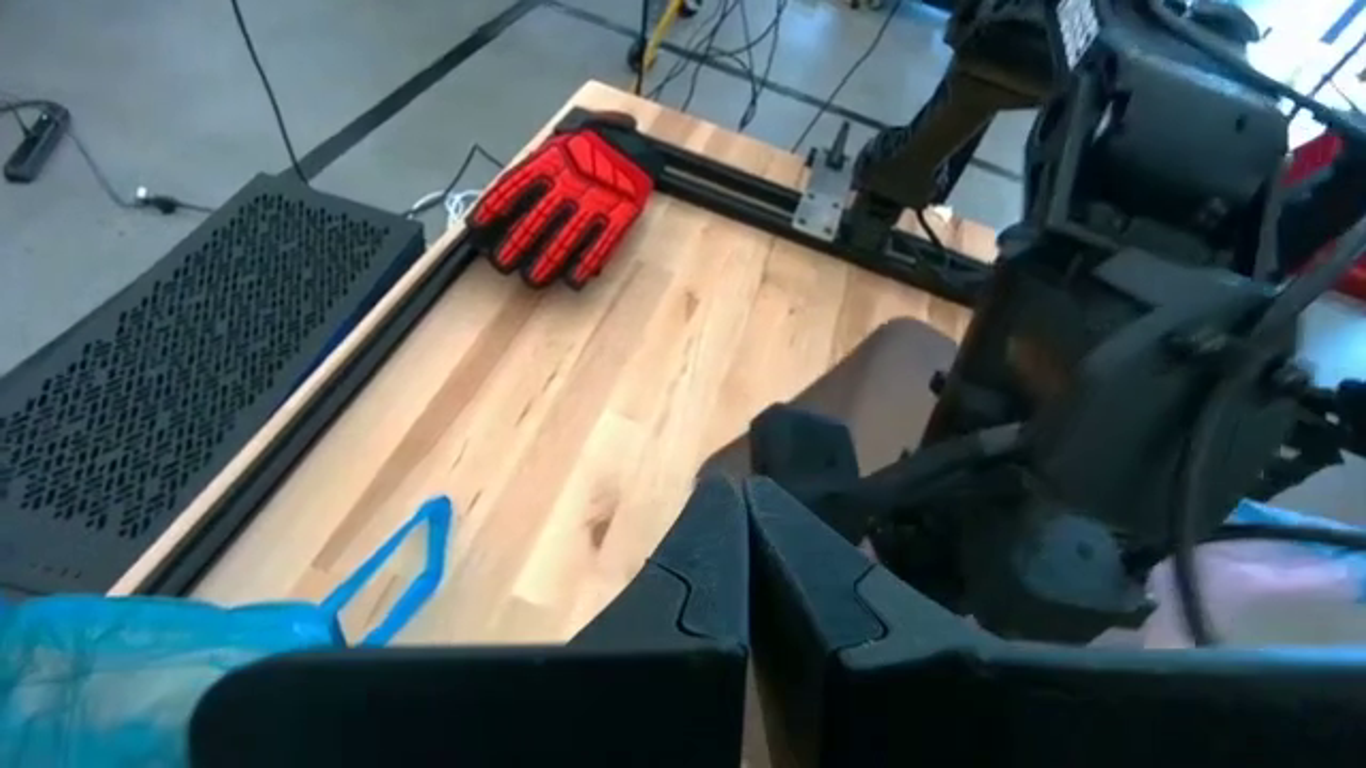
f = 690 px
<question>Identify the red-and-black glove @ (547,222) and give its position relative to the camera as x, y, z in metres, using the axes x right, y down, z forward.</question>
<answer>(-0.131, -0.156, 0.641)</answer>
